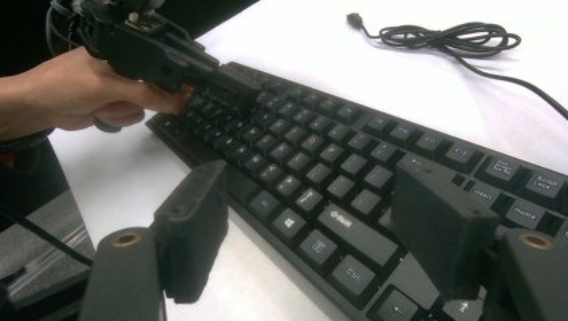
Tell me how far into the scene the keyboard located at (315, 161) sits, measured from the camera. Reply in plain English. The keyboard located at (315, 161) appears at a camera distance of 20.4 centimetres.
Nearer to camera: the spot at (56, 16), or the spot at (296, 224)? Reply in plain English. Between the spot at (296, 224) and the spot at (56, 16), the nearer to the camera turns out to be the spot at (296, 224).
The spot at (48, 252): more than 200 centimetres from the lens or not? no
camera to the spot at (236, 23) distance pls
Reply in plain English. The spot at (236, 23) has a depth from the camera of 49.1 centimetres.
